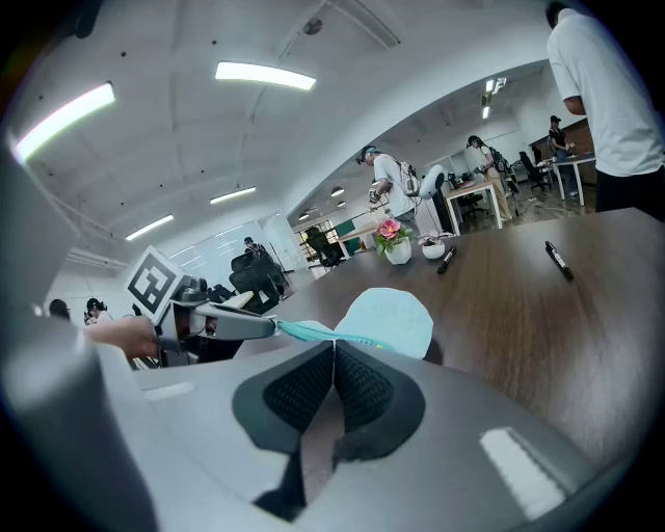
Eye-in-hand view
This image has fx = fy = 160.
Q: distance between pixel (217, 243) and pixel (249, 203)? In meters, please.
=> about 1.67 m
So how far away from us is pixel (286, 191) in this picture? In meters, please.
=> about 4.59 m
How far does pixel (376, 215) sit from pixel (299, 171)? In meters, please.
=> about 2.70 m
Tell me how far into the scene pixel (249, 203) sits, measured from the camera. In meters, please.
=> about 4.59 m
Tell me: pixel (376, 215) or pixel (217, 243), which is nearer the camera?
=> pixel (376, 215)
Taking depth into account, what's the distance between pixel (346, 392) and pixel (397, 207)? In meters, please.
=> about 1.87 m
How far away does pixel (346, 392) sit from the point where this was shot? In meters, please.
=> about 0.09 m
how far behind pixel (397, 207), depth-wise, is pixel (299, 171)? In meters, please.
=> about 2.10 m
